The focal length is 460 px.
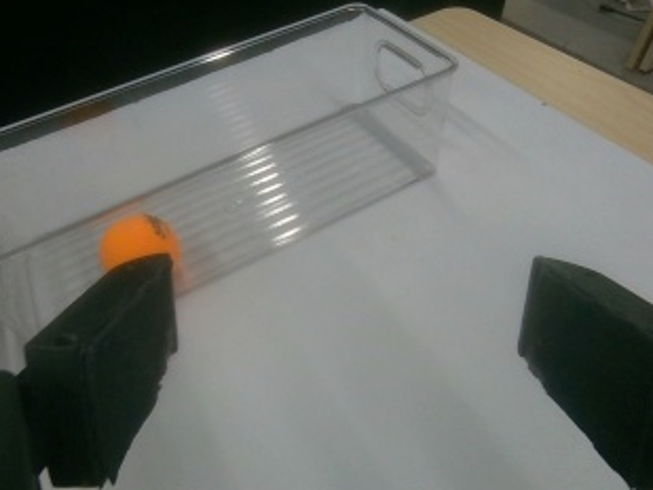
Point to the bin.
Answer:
(282, 121)

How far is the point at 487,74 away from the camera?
0.363 metres

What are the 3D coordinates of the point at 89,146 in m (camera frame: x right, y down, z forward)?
(-0.137, -0.057, 0.260)

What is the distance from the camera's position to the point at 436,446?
0.193 metres

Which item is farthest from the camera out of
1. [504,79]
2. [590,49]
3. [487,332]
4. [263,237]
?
[590,49]

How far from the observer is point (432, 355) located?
219mm

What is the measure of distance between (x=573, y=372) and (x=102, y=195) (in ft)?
0.917

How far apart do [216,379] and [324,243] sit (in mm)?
95

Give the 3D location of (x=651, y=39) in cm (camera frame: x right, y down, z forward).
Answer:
(98.2, -62.3, 142.7)

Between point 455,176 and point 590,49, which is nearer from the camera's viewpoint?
point 455,176

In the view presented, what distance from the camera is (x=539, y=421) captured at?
19.8 cm

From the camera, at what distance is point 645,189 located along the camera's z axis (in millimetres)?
279

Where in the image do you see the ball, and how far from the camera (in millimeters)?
[134,241], 209 millimeters

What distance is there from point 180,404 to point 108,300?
0.155 metres

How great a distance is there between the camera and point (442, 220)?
0.271 meters

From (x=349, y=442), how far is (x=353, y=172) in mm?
138

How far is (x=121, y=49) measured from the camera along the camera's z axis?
87.2 centimetres

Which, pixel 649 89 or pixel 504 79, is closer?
pixel 504 79

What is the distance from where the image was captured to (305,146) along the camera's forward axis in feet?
0.728
